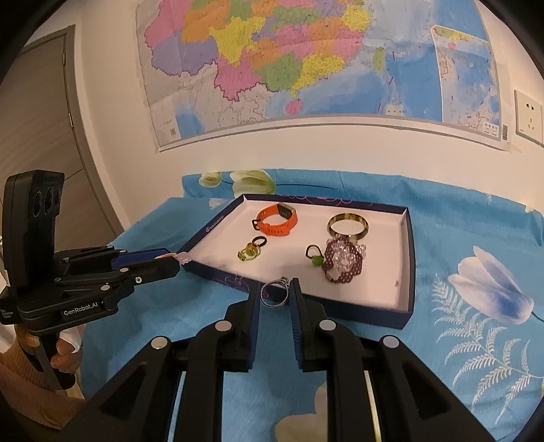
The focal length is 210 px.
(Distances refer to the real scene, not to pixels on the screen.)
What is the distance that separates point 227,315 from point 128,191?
116.8 centimetres

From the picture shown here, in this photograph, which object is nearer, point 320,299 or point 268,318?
point 320,299

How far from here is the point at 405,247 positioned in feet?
0.766

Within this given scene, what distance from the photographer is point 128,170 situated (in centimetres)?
79.9

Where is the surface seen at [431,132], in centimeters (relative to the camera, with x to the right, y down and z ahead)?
(27.0, -17.5, 24.7)

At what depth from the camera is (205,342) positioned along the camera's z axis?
68 mm

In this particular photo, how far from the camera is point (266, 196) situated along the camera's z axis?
378 mm

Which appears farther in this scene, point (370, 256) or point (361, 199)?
point (361, 199)

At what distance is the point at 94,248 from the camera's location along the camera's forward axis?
158mm

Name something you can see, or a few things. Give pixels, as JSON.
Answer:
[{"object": "thin metal ring", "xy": [274, 294]}]

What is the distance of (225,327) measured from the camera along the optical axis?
77 mm

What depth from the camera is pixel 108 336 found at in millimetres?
197

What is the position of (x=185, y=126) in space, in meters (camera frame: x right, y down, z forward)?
(-0.245, -0.304, 0.488)

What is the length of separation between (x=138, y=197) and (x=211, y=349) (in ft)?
3.518

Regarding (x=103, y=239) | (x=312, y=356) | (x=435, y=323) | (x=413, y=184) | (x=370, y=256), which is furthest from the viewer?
(x=103, y=239)

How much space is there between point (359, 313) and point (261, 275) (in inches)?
5.15

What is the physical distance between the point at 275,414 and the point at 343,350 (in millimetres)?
122

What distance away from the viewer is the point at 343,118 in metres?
0.316
